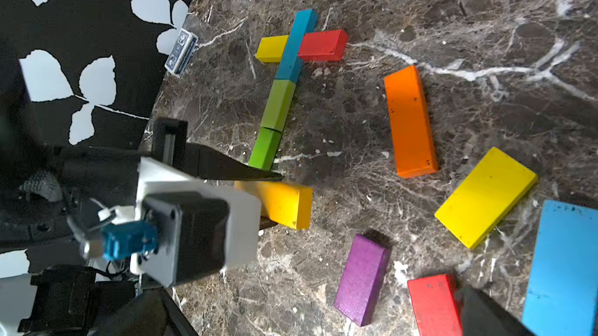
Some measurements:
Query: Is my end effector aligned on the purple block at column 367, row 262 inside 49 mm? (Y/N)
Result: N.
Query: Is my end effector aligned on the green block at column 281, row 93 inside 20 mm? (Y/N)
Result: N.
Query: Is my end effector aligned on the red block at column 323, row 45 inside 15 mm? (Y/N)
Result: N.
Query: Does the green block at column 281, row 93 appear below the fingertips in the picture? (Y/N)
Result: N.
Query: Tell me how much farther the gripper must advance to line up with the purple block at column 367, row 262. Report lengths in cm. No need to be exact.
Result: About 11 cm along the axis.
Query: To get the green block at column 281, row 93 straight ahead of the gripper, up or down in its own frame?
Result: To aim directly at the green block at column 281, row 93, the end effector must shift, in its own frame, down.
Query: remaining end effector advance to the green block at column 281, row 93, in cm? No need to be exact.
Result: Roughly 29 cm ahead of the tips.
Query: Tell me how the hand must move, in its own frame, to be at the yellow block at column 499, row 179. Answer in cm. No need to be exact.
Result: Move the gripper 13 cm to the right, 2 cm down and 10 cm forward.
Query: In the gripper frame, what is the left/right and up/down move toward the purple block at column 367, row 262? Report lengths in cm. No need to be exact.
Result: The in-plane displacement from the gripper axis to the purple block at column 367, row 262 amounts to 5 cm to the right and 10 cm down.
